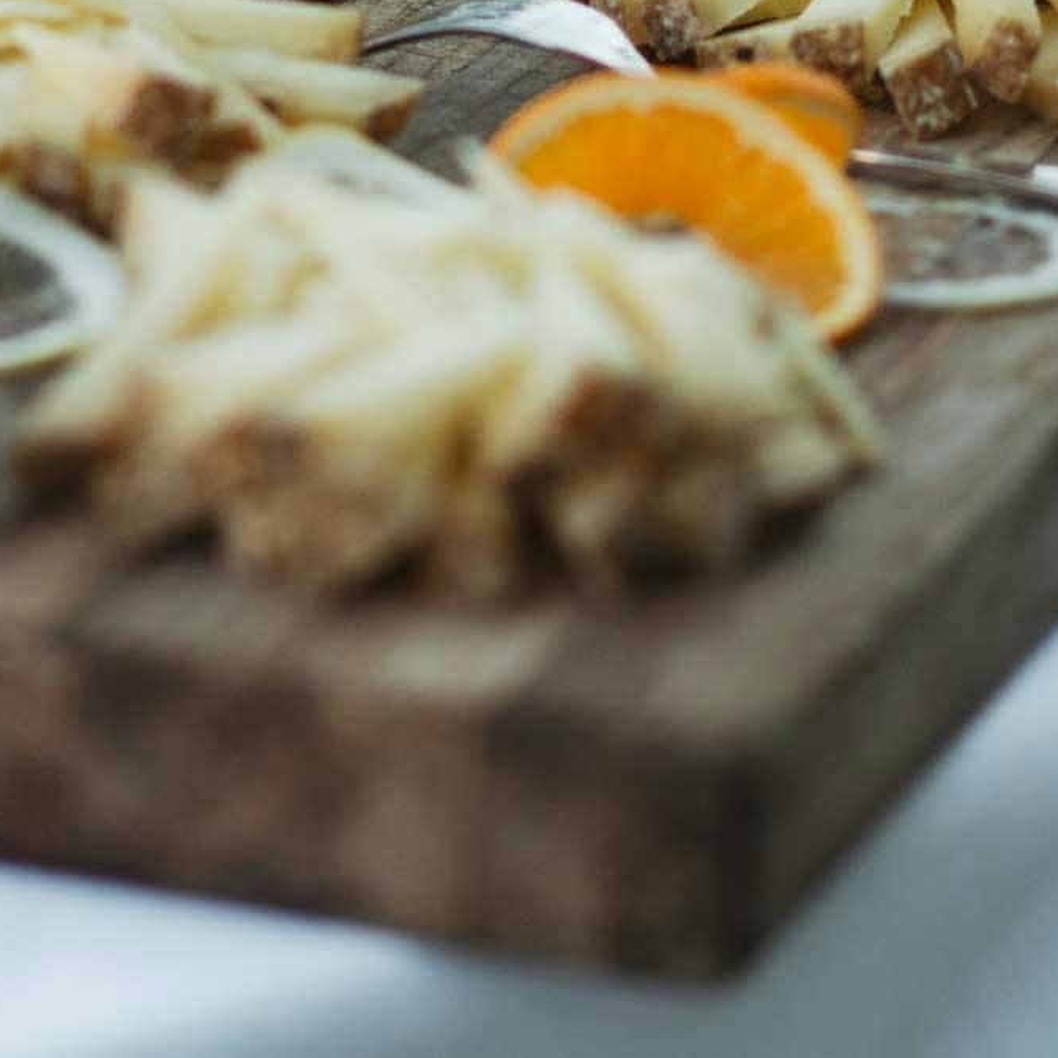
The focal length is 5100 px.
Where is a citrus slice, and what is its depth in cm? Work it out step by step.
Location: (710, 180)
Opposite edges: (535, 98), (883, 265)
Apparent size = √((883 − 535)² + (265 − 98)²) = 386 px
True size ≈ 7.2 cm
Depth = focal length × true size ÷ apparent size = 5100 × 7.2 ÷ 386 = 95.1 cm
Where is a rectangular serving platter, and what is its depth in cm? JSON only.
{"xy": [407, 680], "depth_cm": 82.2}
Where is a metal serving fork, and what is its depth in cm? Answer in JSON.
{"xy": [868, 163], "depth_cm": 102.0}
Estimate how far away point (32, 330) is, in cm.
93.1
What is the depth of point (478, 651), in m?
0.830
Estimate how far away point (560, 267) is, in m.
0.870
